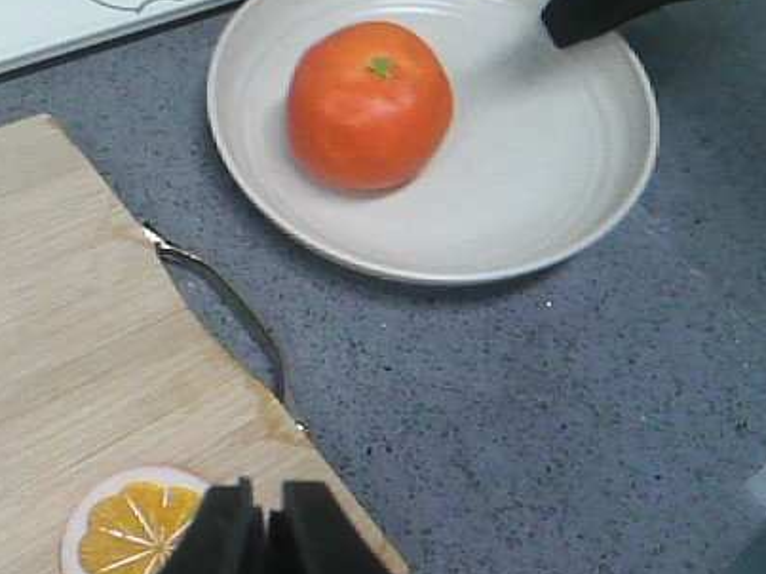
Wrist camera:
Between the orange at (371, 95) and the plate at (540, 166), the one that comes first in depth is the orange.
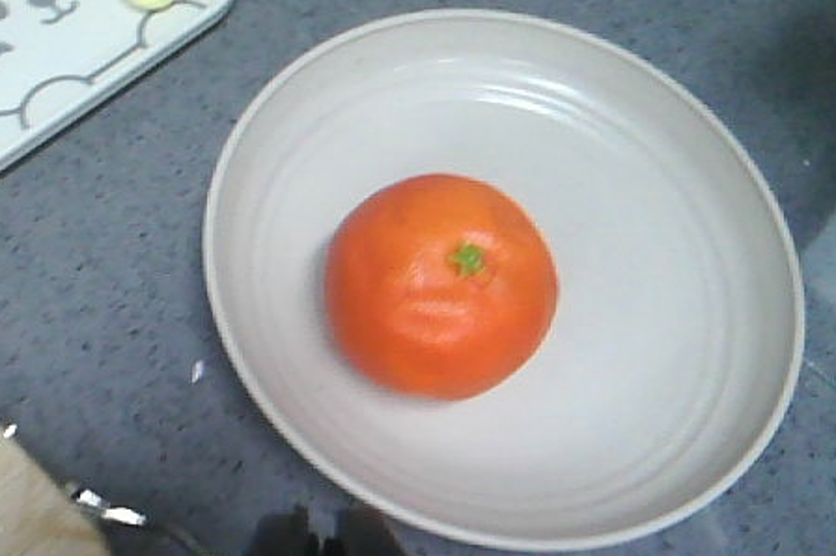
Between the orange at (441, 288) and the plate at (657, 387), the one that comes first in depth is the orange.
